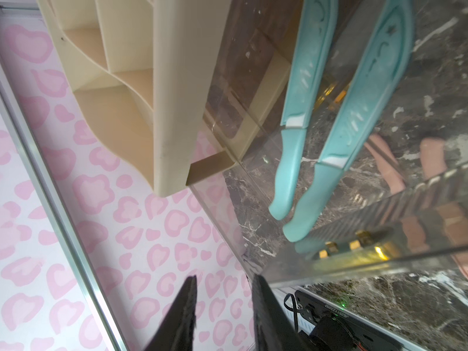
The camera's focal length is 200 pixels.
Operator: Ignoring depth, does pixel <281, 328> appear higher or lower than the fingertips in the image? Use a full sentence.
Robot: In the image, pixel <281, 328> appears lower than the fingertips.
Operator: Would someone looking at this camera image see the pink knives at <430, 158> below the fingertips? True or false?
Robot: False.
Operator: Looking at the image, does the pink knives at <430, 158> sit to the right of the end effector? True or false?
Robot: True.
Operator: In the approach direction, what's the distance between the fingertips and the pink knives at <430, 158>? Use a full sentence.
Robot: Projected onto the approach axis, the distance from the fingertips to the pink knives at <430, 158> comes to 13.4 centimeters.
